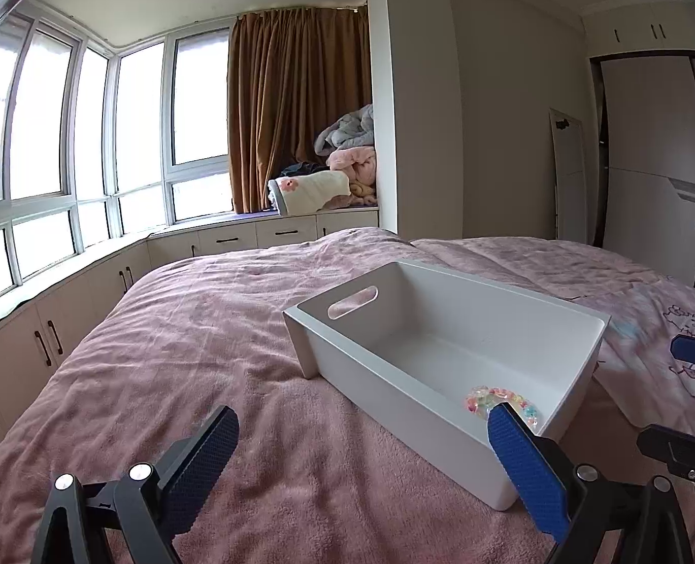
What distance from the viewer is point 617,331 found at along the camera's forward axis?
1.261 ft

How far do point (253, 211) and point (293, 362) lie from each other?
1957 millimetres

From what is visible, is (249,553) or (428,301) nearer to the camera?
(249,553)

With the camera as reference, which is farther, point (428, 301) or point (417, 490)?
point (428, 301)

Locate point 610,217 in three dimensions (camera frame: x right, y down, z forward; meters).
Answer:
(2.039, -0.591, 1.771)

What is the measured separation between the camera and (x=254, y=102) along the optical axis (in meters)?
1.927

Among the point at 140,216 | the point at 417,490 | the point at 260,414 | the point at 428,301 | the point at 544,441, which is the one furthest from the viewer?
the point at 140,216

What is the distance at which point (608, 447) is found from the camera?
0.177m

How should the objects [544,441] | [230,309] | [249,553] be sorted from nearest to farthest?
[544,441]
[249,553]
[230,309]

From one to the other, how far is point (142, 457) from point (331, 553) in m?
0.215

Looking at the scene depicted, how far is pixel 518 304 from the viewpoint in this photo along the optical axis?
0.924ft

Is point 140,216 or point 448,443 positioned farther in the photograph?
point 140,216

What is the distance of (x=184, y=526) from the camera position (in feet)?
0.182

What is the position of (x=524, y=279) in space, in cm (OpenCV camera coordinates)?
(40.4, -1.6, 63.4)

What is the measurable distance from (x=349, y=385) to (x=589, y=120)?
2.731 metres

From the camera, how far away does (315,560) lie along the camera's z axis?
0.152m

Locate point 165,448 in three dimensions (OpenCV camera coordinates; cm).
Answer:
(-19.4, 16.6, 25.0)

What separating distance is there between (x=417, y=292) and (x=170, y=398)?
351mm

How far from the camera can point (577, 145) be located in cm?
170.5

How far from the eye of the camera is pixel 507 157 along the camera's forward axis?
5.455 feet

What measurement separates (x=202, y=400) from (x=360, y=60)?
254.0cm

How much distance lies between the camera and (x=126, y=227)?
215.5 cm

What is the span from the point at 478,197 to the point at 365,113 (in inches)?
36.70
